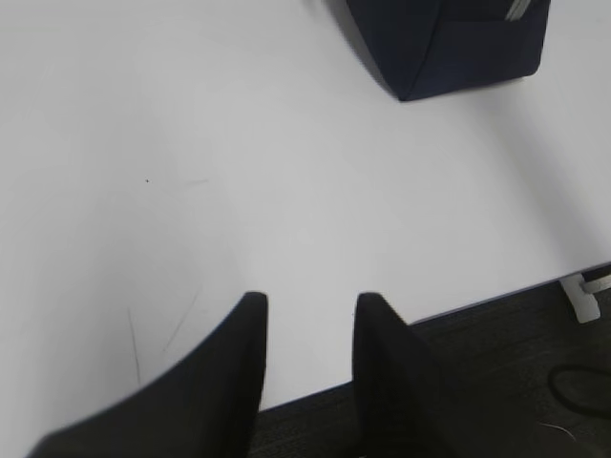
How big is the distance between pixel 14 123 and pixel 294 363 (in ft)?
0.976

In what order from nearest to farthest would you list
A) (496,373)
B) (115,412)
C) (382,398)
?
(115,412)
(382,398)
(496,373)

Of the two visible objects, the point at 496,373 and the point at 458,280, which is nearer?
the point at 458,280

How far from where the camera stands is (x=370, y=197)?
0.375 meters

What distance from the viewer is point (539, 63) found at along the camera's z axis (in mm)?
449

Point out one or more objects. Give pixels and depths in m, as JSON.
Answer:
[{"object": "bench", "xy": [192, 143], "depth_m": 0.389}]

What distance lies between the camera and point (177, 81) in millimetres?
417

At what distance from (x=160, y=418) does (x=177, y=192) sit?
318mm

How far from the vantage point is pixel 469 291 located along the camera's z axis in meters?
0.344

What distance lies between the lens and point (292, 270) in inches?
13.53

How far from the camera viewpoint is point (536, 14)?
35.7 centimetres

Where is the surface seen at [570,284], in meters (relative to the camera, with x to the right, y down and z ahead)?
(0.597, 0.161, 1.068)

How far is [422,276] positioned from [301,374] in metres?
0.113

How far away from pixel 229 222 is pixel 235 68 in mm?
156

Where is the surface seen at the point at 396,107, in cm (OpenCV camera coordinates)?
(8.1, -9.4, 41.7)

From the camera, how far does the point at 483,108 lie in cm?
42.1

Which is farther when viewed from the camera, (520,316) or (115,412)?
(520,316)

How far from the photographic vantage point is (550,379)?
3.296 ft
